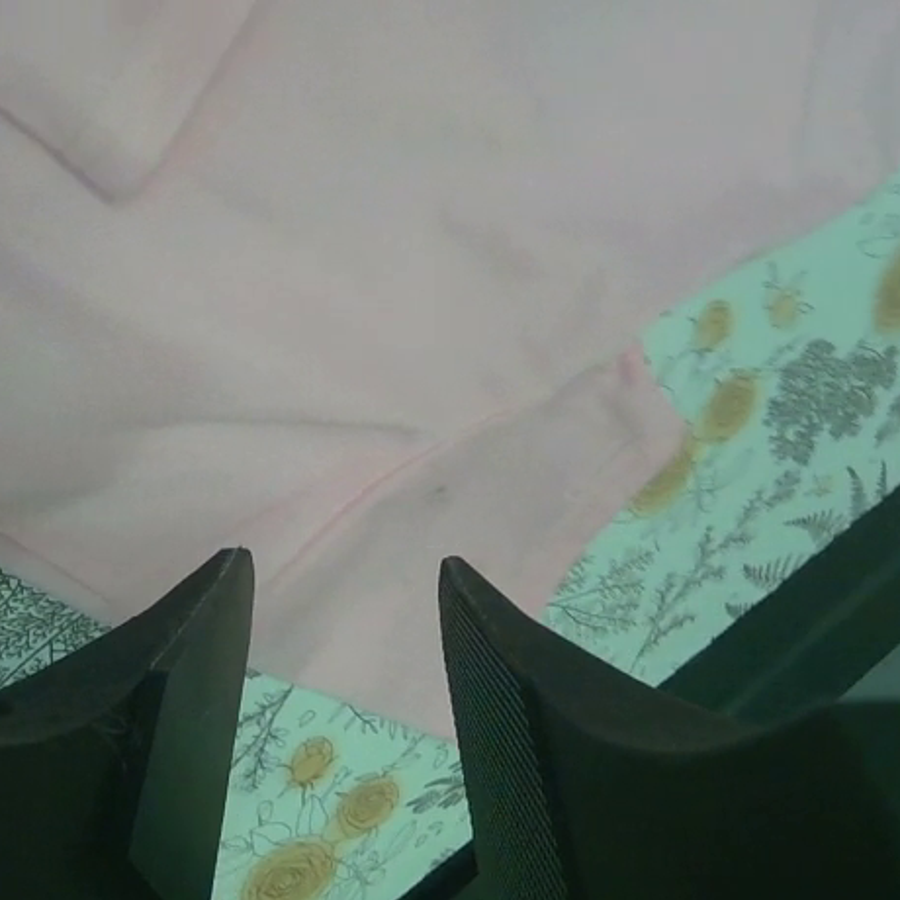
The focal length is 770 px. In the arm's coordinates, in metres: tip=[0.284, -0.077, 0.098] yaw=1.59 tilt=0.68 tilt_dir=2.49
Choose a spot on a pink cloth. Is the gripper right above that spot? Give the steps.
Pink cloth: at (159, 282)
Going straight down, the gripper lands at: (216, 448)
Gap right in the picture: about -0.012 m
Gap up in the picture: about 0.047 m
Picture right, in the arm's axes = (cos(yaw), sin(yaw)) = (cos(1.59), sin(1.59)) = (-0.019, 1.000)
Picture up, in the arm's axes = (-sin(yaw), cos(yaw)) = (-1.000, -0.019)
Move = gap right * picture right + gap up * picture up = -0.012 * (-0.019, 1.000) + 0.047 * (-1.000, -0.019) = (-0.047, -0.013) m
Goal = tip + move = (0.284, -0.077) + (-0.047, -0.013) = (0.237, -0.090) m
Distance to move = sqrt((-0.047)^2 + (-0.013)^2) = 0.049 m
Lined up (within 0.02 m)? 0.049 >= 0.02, so no
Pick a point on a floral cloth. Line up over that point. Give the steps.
Floral cloth: at (824, 366)
Going straight down, the gripper lands at: (216, 448)
Gap right in the picture: about 0.268 m
Gap up in the picture: about -0.002 m
Picture right, in the arm's axes = (cos(yaw), sin(yaw)) = (cos(1.59), sin(1.59)) = (-0.019, 1.000)
Picture up, in the arm's axes = (-sin(yaw), cos(yaw)) = (-1.000, -0.019)
Move = gap right * picture right + gap up * picture up = 0.268 * (-0.019, 1.000) + (-0.002) * (-1.000, -0.019) = (-0.003, 0.268) m
Goal = tip + move = (0.284, -0.077) + (-0.003, 0.268) = (0.281, 0.191) m
Distance to move = sqrt((-0.003)^2 + 0.268^2) = 0.268 m
Already lined up (within 0.02 m)? 0.268 >= 0.02, so no
